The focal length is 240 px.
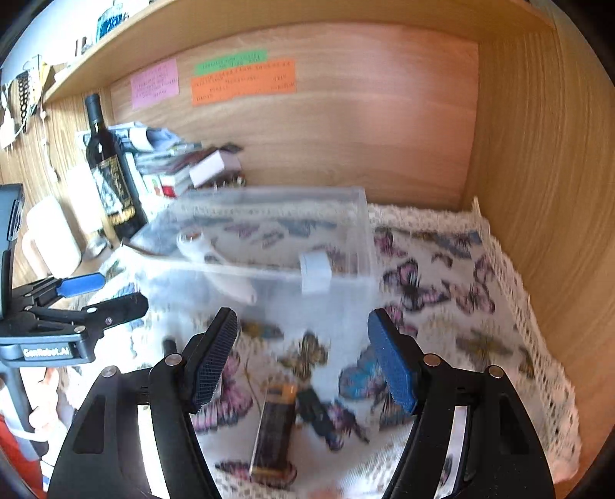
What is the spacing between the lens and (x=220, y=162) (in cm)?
35.8

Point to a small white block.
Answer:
(316, 271)

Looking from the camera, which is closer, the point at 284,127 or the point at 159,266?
the point at 159,266

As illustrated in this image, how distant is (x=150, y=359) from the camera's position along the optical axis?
182 mm

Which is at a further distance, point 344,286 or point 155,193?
point 155,193

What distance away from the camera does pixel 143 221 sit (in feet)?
1.211

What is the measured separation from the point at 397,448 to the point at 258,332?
0.157 meters

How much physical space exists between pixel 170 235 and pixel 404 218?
37.1 cm

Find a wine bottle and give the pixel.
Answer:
(112, 180)

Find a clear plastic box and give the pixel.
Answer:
(265, 265)

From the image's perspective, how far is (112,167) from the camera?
0.903ft

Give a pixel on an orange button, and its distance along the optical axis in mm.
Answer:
[193,235], 281 mm

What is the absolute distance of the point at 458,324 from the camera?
0.640 ft

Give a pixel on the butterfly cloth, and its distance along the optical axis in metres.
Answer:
(442, 292), 0.231 metres

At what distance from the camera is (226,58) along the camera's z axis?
0.295m

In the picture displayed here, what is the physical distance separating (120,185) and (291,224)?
301 mm

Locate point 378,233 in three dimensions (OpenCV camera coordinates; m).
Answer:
(0.111, -0.030, 0.328)

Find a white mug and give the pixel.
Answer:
(50,238)

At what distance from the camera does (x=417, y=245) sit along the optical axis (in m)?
0.302

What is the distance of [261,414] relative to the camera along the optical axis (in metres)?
0.149

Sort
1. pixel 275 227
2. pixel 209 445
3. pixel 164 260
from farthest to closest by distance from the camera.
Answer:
pixel 275 227, pixel 164 260, pixel 209 445

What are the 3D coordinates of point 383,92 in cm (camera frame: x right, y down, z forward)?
(13.0, -26.0, 29.8)

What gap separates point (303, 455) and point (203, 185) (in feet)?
1.352
